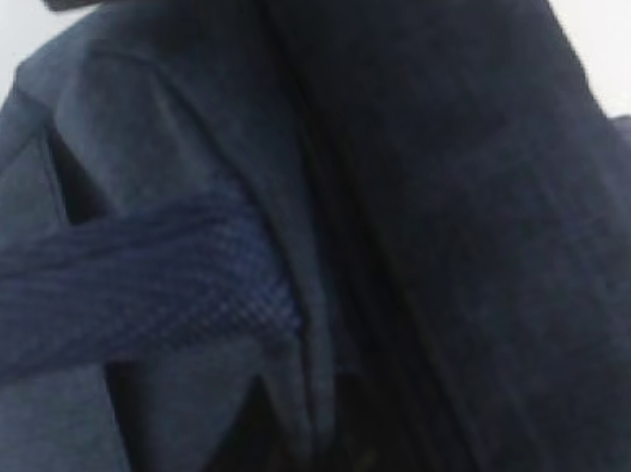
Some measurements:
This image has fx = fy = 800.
<question>Could you estimate how far pixel [272, 25] is from the camera? In centimetres, please.</question>
<answer>12.0</answer>
<question>Could you estimate how far pixel [473, 281] is from the camera? In centimetres, please.</question>
<answer>11.3</answer>
<question>Could you estimate how far pixel [232, 79] is from the camera? In centimetres, please.</question>
<answer>11.6</answer>
<question>Could you estimate how far pixel [244, 165] is from the camera? In centimetres, please.</question>
<answer>10.9</answer>
<question>Could you estimate how far pixel [232, 100] is from the camera? In centimetres, please.</question>
<answer>11.4</answer>
<question>Could you estimate how far pixel [398, 151] is from the camera? In centimetres, please.</question>
<answer>11.6</answer>
